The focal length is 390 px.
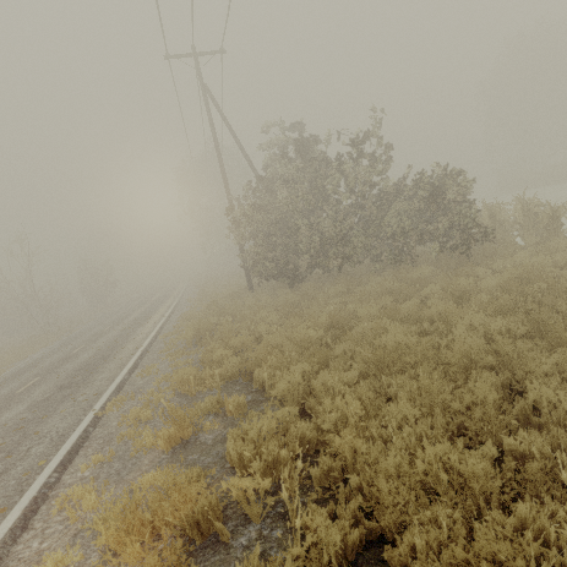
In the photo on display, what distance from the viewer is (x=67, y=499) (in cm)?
512

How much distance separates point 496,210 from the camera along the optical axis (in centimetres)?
1379

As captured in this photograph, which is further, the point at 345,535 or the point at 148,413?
the point at 148,413

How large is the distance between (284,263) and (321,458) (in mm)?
13187

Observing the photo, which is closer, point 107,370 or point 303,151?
point 107,370

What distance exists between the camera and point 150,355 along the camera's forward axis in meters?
13.1

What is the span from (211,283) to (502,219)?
2214 centimetres

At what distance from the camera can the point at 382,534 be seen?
3.48 metres

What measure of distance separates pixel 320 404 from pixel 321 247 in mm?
9856

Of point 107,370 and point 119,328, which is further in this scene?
point 119,328

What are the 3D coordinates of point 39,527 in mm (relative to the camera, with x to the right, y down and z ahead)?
(-3112, 3116, 4766)

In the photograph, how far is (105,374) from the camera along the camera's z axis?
11488 mm

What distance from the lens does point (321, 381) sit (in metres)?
6.24

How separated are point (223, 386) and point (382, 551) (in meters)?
5.32

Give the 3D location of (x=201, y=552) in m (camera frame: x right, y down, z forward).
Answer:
(-0.80, 2.63, 3.63)

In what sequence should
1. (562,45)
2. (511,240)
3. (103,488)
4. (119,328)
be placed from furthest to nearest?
(562,45) > (119,328) > (511,240) > (103,488)

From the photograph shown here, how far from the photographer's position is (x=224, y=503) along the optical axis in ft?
12.7

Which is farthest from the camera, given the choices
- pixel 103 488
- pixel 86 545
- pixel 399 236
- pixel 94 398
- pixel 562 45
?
pixel 562 45
